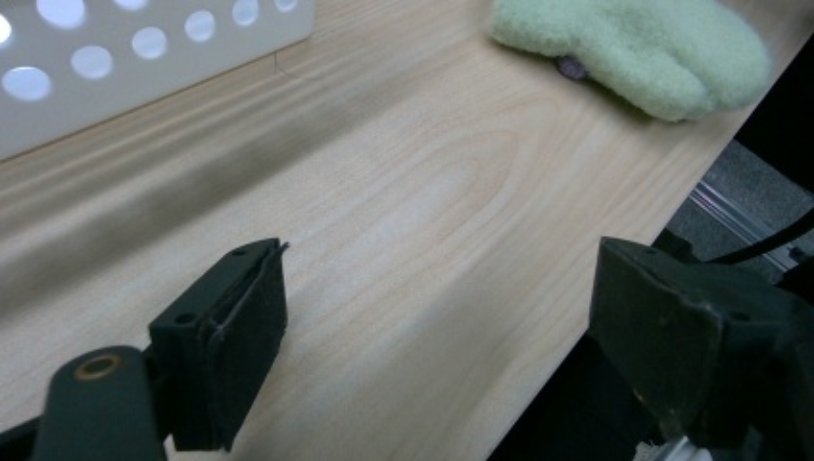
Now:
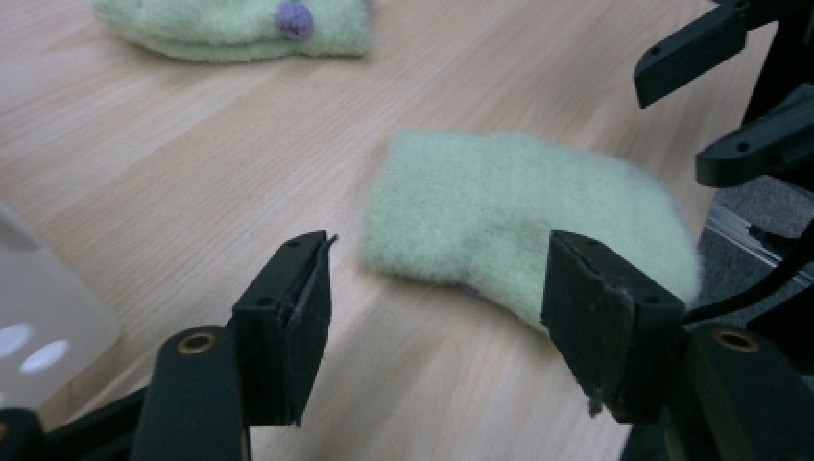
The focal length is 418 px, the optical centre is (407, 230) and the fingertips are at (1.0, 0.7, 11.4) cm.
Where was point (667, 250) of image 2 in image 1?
[746, 49]
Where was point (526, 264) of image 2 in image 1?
[625, 44]
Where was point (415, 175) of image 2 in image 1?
out of view
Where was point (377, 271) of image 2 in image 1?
[503, 38]
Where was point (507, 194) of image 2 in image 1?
out of view
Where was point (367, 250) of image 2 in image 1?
[499, 17]
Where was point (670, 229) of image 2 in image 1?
[749, 38]
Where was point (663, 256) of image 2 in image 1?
[741, 52]
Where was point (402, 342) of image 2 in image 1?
[514, 93]
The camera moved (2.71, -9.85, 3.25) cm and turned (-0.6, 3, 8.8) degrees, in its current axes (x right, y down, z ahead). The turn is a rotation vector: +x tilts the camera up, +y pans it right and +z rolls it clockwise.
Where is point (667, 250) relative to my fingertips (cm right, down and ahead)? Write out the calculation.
Same point in image 1: (746, 49)
Lens distortion: small
Corrected for the turn = (746, 49) rotated by (0.6, -3, -8.8) degrees = (682, 4)
Parallax in y = 4 - 250 = -246 px
Pixels from centre = 4 - 230 = -226 px
Depth = (focal length * move down - pixels from centre * move ahead) / parallax = (418 * (-9.85) - (-226) * 3.25) / (-246) = (-4117.3 - (-734.5)) / (-246) = -3382.8 / (-246) = 13.8 cm
Right of the camera = (x - centre x) * depth / focal length = (667 - 407) * 13.8 / 418 = 8.6 cm
Down from the camera = (y - centre y) * depth / focal length = (250 - 230) * 13.8 / 418 = 0.7 cm
From the fingertips = (right, down, depth) - fingertips = (8.6, 0.7, 13.8) - (1.0, 0.7, 11.4) = (7.6, 0.0, 2.4) cm
Between the fingers? no
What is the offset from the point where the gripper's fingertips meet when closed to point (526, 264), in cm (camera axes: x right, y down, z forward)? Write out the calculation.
Same point in image 1: (625, 44)
Lens distortion: small
Corrected for the turn = (625, 44) rotated by (0.6, -3, -8.8) degrees = (569, 14)
Parallax in y = 14 - 264 = -250 px
Pixels from centre = 14 - 230 = -216 px
Depth = (focal length * move down - pixels from centre * move ahead) / parallax = (418 * (-9.85) - (-216) * 3.25) / (-250) = (-4117.3 - (-702)) / (-250) = -3415.3 / (-250) = 13.7 cm
Right of the camera = (x - centre x) * depth / focal length = (526 - 407) * 13.7 / 418 = 3.9 cm
Down from the camera = (y - centre y) * depth / focal length = (264 - 230) * 13.7 / 418 = 1.1 cm
From the fingertips = (right, down, depth) - fingertips = (3.9, 1.1, 13.7) - (1.0, 0.7, 11.4) = (2.9, 0.4, 2.3) cm
Between the fingers? no
